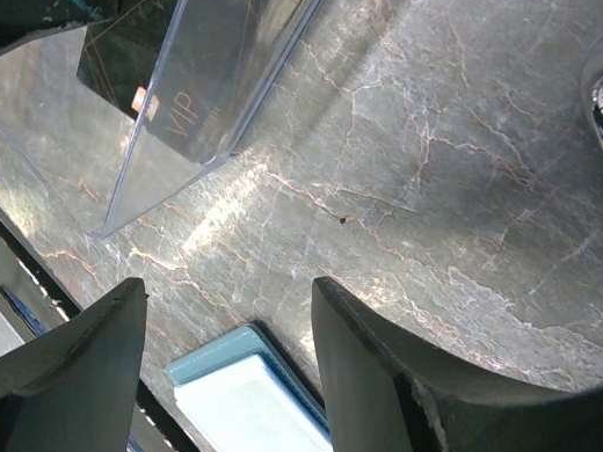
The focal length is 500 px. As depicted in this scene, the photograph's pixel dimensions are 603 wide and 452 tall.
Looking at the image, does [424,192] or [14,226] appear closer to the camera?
[424,192]

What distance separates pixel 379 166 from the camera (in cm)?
15.8

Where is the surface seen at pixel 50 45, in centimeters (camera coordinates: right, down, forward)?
(-11.8, -8.5, 22.1)

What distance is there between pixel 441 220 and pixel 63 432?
0.389 ft

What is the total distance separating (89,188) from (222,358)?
11.5 cm

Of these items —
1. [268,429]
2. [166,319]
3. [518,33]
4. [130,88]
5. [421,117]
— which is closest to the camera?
[518,33]

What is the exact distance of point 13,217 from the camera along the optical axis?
1.102 feet

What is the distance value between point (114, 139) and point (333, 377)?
16.2cm

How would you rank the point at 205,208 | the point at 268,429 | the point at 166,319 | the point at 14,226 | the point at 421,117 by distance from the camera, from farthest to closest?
1. the point at 14,226
2. the point at 166,319
3. the point at 268,429
4. the point at 205,208
5. the point at 421,117

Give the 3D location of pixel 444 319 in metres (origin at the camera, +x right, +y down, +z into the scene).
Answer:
(0.046, 0.031, 0.171)

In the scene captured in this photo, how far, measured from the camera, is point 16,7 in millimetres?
124

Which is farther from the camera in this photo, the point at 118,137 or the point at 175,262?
the point at 175,262

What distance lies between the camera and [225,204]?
0.672ft

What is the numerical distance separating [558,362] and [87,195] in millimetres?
226

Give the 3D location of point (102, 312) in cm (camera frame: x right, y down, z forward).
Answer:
(-4.4, 1.9, 10.5)

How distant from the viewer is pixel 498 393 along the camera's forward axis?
0.07 meters

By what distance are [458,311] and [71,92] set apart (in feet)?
0.64

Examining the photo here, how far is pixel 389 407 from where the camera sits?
0.08 m

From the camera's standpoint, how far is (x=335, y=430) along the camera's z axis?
119 mm

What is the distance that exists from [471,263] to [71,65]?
0.19m

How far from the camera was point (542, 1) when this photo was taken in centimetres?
11.8

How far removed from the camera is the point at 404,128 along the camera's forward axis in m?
0.15

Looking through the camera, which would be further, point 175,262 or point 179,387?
point 179,387
